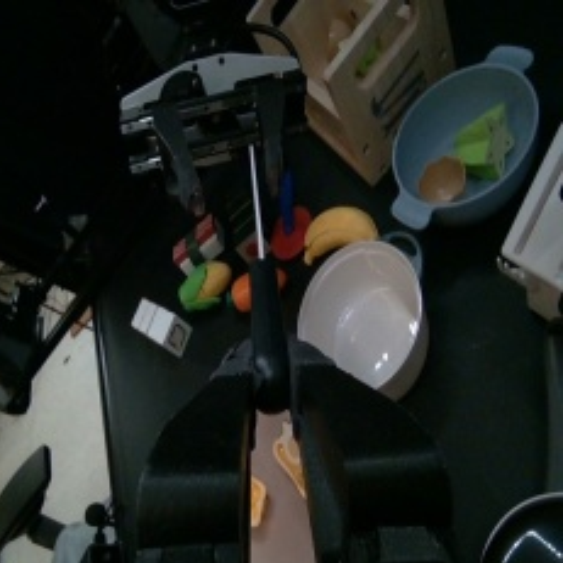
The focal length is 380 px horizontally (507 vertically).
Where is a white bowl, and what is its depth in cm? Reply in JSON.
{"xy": [361, 308], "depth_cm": 41.2}
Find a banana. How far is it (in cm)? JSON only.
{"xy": [339, 225], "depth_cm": 44.1}
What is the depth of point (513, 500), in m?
0.29
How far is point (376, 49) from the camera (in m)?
0.40
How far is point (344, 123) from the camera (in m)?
0.41
